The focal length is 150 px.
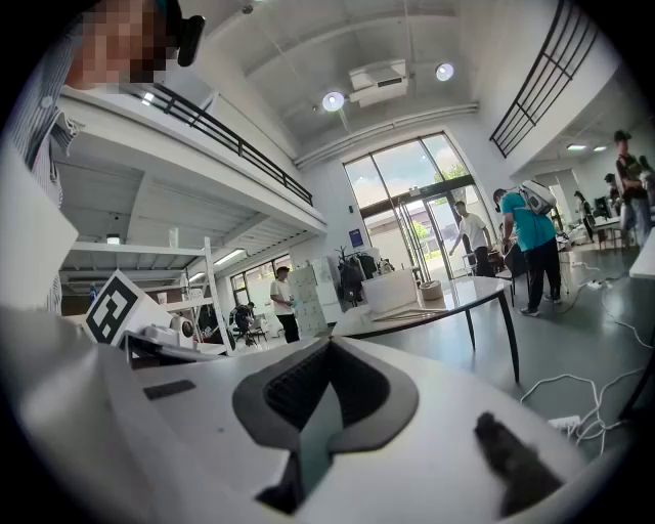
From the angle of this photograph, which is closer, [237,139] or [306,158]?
[237,139]

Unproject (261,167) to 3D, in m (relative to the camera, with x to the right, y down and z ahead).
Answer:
(-1.407, -1.914, 2.657)

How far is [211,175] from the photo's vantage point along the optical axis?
1317 mm

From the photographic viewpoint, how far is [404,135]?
3694 millimetres

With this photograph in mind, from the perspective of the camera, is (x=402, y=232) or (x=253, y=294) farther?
(x=253, y=294)

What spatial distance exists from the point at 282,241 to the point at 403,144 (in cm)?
500.8

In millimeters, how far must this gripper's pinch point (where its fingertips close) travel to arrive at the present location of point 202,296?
1601

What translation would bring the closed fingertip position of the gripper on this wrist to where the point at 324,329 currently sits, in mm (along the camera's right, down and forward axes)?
(-170, 1708, 3792)

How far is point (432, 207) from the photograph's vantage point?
3745mm

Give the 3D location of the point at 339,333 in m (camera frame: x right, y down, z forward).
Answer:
(0.046, 0.429, 0.890)

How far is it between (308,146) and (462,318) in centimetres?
607.2

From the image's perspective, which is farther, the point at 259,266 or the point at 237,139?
the point at 259,266

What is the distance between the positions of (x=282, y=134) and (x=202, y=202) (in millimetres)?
3337

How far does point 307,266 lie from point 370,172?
345.8cm

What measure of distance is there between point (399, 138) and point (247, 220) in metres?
4.955

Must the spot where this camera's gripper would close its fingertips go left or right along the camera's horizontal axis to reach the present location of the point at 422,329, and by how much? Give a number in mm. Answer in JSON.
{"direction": "right", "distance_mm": 1402}

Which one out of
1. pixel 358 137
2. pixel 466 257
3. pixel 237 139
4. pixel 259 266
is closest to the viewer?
pixel 237 139

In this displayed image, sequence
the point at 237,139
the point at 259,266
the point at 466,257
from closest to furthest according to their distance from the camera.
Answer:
the point at 237,139, the point at 466,257, the point at 259,266

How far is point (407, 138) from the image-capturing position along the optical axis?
3830mm

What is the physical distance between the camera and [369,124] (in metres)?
3.833

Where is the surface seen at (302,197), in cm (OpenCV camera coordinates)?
(-82.5, -185.7, 413.1)

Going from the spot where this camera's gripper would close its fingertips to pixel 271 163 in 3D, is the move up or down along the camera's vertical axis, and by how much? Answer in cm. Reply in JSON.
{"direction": "up", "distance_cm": 219.5}

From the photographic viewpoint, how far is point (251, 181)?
193.6 centimetres

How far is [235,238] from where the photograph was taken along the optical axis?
117.92 inches

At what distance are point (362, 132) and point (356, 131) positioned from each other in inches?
7.08

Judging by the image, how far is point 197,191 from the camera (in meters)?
1.663

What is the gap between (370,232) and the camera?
430.8 centimetres
